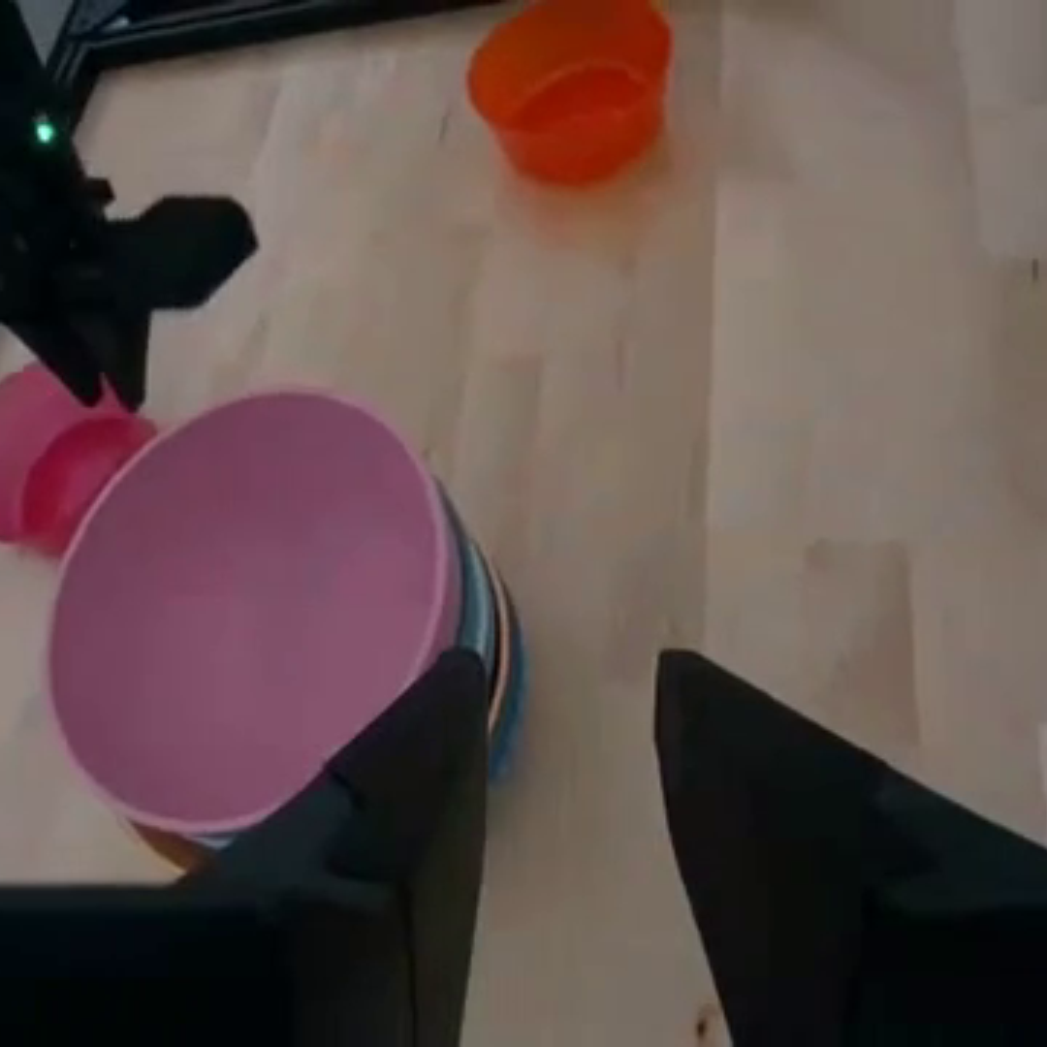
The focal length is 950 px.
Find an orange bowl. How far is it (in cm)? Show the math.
Position in the image: (574, 85)
Opposite edges: (469, 94), (667, 94)
Size in pixels = 667 − 469 = 198 px
Actual size ≈ 11.5 cm
Depth = focal length × actual size ÷ size in pixels = 950 × 11.5 ÷ 198 = 55.2 cm
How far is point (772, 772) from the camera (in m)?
0.076
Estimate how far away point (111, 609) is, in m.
0.334
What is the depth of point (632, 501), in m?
0.451
